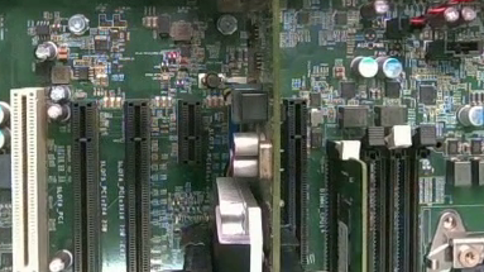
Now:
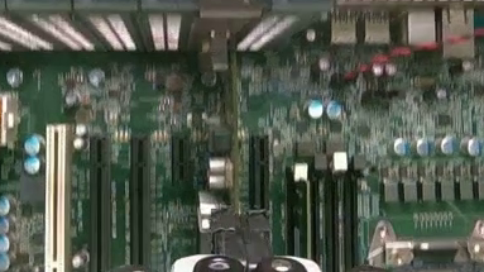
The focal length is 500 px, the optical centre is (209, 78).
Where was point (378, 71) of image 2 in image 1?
[452, 16]
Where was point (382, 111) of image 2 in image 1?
[451, 70]
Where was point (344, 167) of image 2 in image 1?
[407, 143]
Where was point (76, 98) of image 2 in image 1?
[51, 50]
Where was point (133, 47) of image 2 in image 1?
out of view
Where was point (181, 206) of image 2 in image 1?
[191, 192]
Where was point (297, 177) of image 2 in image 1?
[346, 156]
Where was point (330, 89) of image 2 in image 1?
[385, 40]
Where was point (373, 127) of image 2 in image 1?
[440, 89]
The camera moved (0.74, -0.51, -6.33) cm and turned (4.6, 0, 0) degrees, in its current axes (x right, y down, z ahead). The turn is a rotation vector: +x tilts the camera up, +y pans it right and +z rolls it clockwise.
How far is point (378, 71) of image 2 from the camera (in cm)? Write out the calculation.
Same point in image 1: (452, 16)
Lens distortion: small
Without the rotation = (452, 16) rotated by (-4.6, 0, 0) degrees = (450, 56)
Parallax in x = 450 − 378 = 72 px
Pixels from centre = 450 − 209 = 241 px
Depth = (focal length × move right − pixels from centre × move ahead) ÷ parallax = (500 × 0.74 − 241 × (-6.33)) ÷ 72 = (370 − (-1525.53)) ÷ 72 = 1895.53 ÷ 72 = 26.3 cm
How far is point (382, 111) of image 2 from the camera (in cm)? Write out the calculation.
Same point in image 1: (451, 70)
Lens distortion: small
Without the rotation = (451, 70) rotated by (-4.6, 0, 0) degrees = (451, 110)
Parallax in x = 451 − 382 = 69 px
Pixels from centre = 451 − 209 = 242 px
Depth = (focal length × move right − pixels from centre × move ahead) ÷ parallax = (500 × 0.74 − 242 × (-6.33)) ÷ 69 = (370 − (-1531.86)) ÷ 69 = 1901.86 ÷ 69 = 27.6 cm
